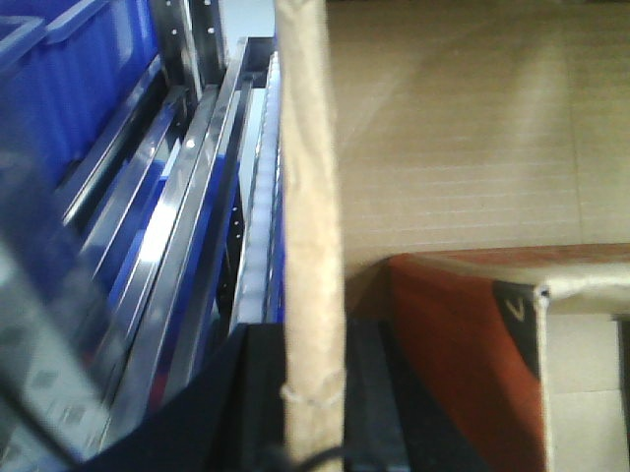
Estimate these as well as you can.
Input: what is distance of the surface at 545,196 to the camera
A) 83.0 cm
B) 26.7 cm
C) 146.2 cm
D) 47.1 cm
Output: B
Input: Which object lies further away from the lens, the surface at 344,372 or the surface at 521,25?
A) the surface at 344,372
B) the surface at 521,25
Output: B
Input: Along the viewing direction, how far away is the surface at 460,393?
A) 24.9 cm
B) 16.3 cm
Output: B
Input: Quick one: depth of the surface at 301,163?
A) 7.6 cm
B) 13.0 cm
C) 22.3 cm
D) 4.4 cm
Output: A
